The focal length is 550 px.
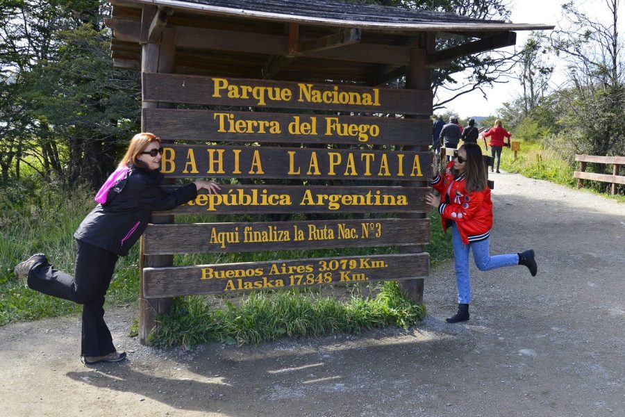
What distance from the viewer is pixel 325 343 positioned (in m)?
5.07

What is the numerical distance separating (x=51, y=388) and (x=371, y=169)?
10.6 feet

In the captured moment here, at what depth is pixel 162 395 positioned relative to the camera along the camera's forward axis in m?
4.05

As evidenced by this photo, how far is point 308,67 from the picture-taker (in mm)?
6516

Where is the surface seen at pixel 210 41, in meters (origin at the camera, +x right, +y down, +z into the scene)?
(-0.88, -1.43, 4.71)

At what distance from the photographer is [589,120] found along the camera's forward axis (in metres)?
16.2

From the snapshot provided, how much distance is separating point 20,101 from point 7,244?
139 inches

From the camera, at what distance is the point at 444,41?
1084cm

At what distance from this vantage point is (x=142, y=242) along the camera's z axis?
4.66 metres

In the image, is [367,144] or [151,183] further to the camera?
[367,144]

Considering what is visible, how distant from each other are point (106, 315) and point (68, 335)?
622mm

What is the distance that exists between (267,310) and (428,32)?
308cm

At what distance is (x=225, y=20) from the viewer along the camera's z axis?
199 inches

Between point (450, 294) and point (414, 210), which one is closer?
point (414, 210)

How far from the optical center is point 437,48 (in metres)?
10.7

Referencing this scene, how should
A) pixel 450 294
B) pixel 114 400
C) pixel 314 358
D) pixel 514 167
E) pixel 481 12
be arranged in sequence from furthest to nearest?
pixel 514 167 → pixel 481 12 → pixel 450 294 → pixel 314 358 → pixel 114 400

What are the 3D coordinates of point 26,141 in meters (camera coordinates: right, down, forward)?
(-5.40, -1.26, 10.38)

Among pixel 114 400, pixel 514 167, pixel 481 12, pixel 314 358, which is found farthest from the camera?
pixel 514 167

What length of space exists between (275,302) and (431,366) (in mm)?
1570

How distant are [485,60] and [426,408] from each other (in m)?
9.49

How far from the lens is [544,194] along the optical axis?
1440 cm

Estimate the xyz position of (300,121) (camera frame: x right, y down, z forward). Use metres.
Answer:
(-0.11, -0.78, 4.97)

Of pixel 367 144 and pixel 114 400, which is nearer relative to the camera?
pixel 114 400
